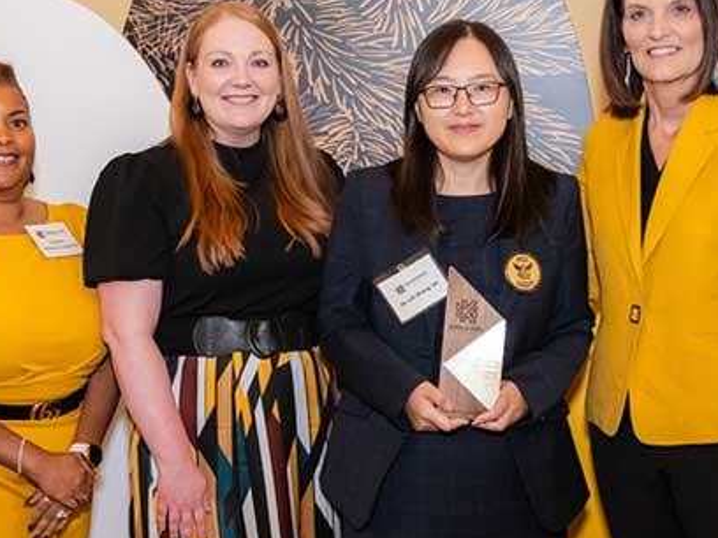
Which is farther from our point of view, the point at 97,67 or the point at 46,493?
the point at 97,67

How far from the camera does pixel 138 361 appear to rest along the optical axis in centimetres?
206

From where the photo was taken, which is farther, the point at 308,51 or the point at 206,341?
the point at 308,51

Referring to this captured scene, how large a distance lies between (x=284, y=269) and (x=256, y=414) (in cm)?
31

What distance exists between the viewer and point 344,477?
2.04 meters

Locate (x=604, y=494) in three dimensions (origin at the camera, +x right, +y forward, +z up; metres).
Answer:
(0.50, 2.10, -0.47)

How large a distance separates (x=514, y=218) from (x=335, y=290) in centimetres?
39

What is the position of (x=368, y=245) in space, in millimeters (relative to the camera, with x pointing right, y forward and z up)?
(19, 2036, 48)

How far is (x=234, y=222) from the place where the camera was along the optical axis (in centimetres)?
213

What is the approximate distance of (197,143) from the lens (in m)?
2.17

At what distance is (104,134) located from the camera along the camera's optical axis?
8.79 feet

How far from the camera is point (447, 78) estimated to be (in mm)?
1981

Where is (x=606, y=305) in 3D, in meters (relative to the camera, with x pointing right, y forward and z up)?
(0.50, 2.07, -0.07)

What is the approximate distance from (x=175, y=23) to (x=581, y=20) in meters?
1.18

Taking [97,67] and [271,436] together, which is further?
[97,67]

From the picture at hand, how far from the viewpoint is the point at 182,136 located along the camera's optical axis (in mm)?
2176

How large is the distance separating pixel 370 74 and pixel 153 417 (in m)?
1.28

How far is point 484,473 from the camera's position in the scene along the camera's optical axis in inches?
78.7

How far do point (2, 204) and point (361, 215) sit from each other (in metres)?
0.89

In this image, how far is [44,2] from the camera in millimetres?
2656

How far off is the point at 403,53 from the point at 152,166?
3.33ft
